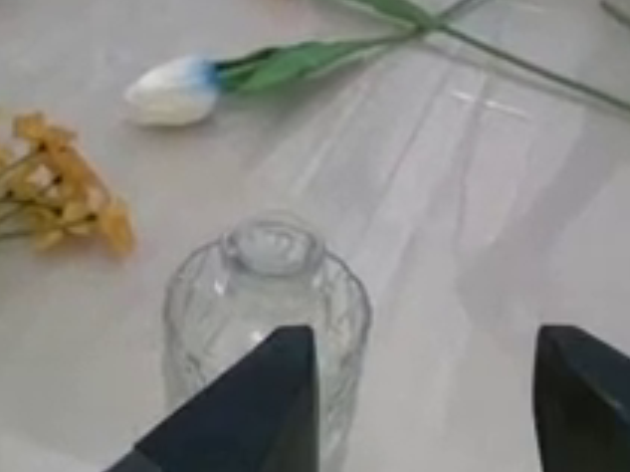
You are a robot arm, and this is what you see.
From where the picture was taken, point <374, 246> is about 448 millimetres away.
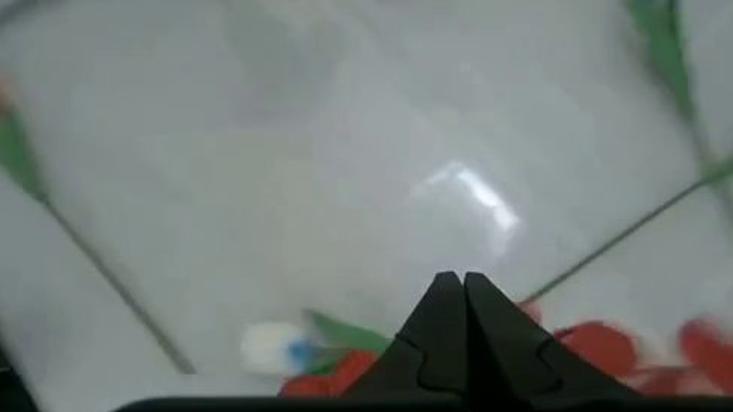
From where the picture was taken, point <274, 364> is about 312 millimetres away.
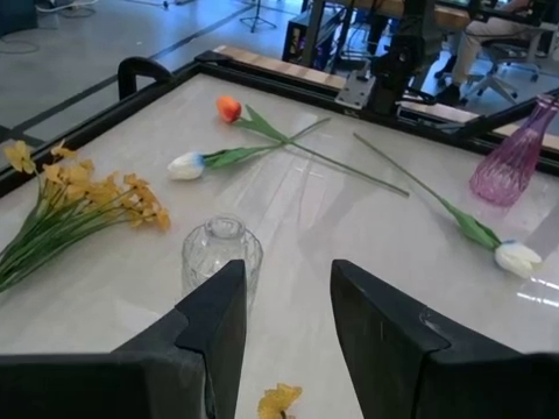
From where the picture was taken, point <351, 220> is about 485 millimetres away.
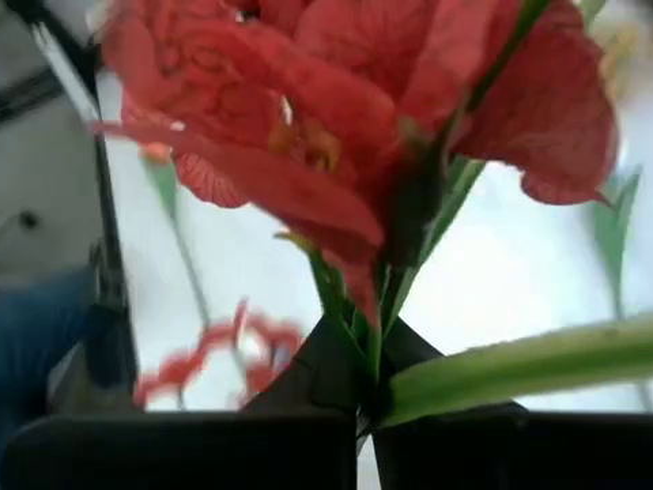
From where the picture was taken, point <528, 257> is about 440 millimetres away.
